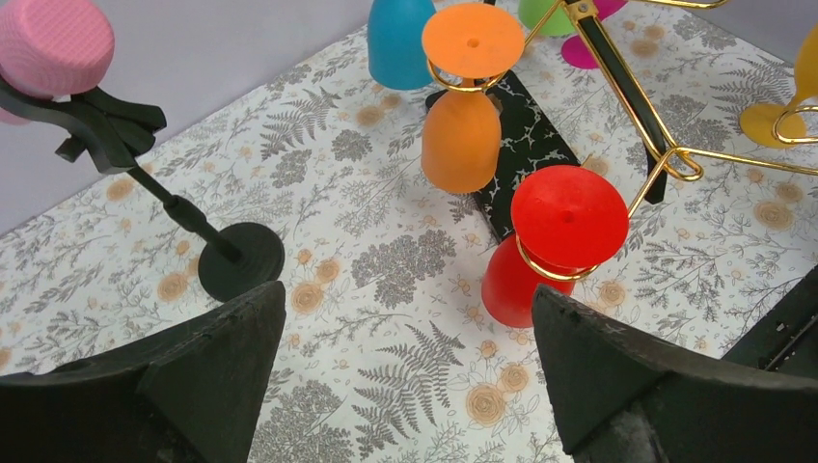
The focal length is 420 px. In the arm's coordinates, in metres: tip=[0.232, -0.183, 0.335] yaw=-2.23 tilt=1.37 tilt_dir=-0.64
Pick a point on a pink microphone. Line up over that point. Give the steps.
Pink microphone: at (48, 43)
Where the gripper would land: (440, 399)
Error right in the picture ≈ -0.161 m
Error up in the picture ≈ 0.111 m
Picture right, in the arm's axes = (cos(yaw), sin(yaw)) = (cos(-2.23), sin(-2.23)) = (-0.612, -0.790)
Picture up, in the arm's axes = (-sin(yaw), cos(yaw)) = (0.790, -0.612)
Move = error right * picture right + error up * picture up = -0.161 * (-0.612, -0.790) + 0.111 * (0.790, -0.612) = (0.186, 0.059) m
Target = tip + move = (0.232, -0.183) + (0.186, 0.059) = (0.418, -0.124) m
Distance to move = sqrt(0.186^2 + 0.059^2) = 0.195 m
Already lined up (within 0.02 m)? 0.195 >= 0.02, so no
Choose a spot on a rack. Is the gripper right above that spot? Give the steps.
Rack: at (617, 72)
Where the gripper would land: (440, 399)
Error right in the picture ≈ 0.144 m
Error up in the picture ≈ 0.194 m
Picture right, in the arm's axes = (cos(yaw), sin(yaw)) = (cos(-2.23), sin(-2.23)) = (-0.612, -0.790)
Picture up, in the arm's axes = (-sin(yaw), cos(yaw)) = (0.790, -0.612)
Move = error right * picture right + error up * picture up = 0.144 * (-0.612, -0.790) + 0.194 * (0.790, -0.612) = (0.065, -0.232) m
Target = tip + move = (0.232, -0.183) + (0.065, -0.232) = (0.297, -0.415) m
Distance to move = sqrt(0.065^2 + (-0.232)^2) = 0.241 m
Lined up (within 0.02 m)? 0.241 >= 0.02, so no
